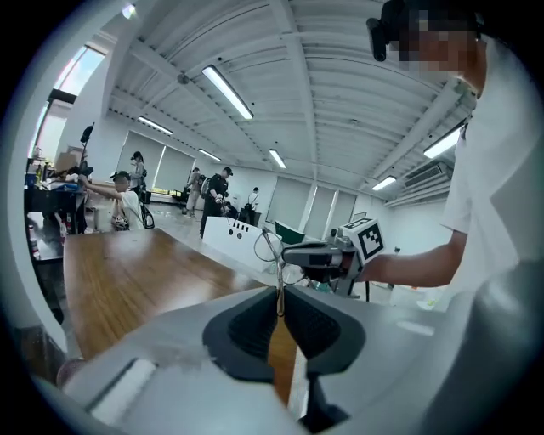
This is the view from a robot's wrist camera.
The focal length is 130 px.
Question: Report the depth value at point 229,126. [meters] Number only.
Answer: 2.537

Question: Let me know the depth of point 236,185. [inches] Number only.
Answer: 183.0

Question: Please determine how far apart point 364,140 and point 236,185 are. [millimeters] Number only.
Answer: 4192

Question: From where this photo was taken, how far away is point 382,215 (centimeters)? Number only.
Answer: 375.6

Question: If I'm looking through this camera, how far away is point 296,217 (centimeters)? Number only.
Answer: 455.1

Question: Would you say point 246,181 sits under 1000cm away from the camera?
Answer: yes

